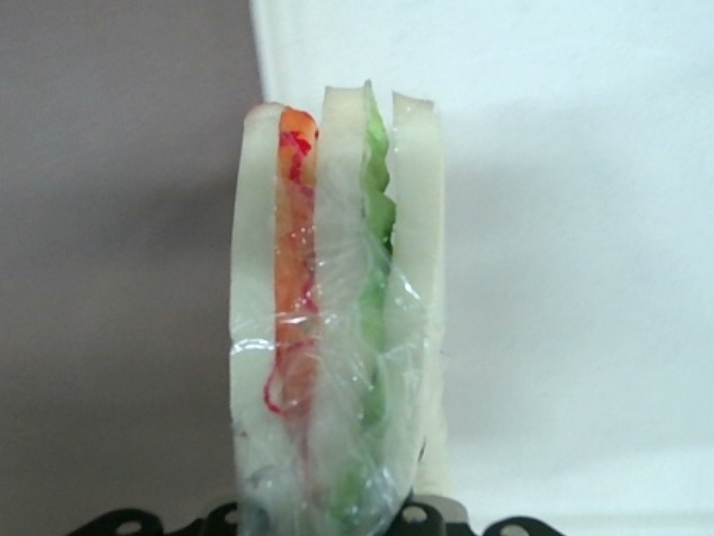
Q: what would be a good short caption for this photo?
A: wrapped sandwich in a gripper
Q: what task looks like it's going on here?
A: picking up or moving a wrapped sandwich
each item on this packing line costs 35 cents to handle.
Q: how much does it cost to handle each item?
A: 35 cents
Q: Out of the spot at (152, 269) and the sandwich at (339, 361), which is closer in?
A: the sandwich at (339, 361)
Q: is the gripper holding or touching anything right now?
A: yes, it seems to be holding a sandwich in clear plastic wrap.
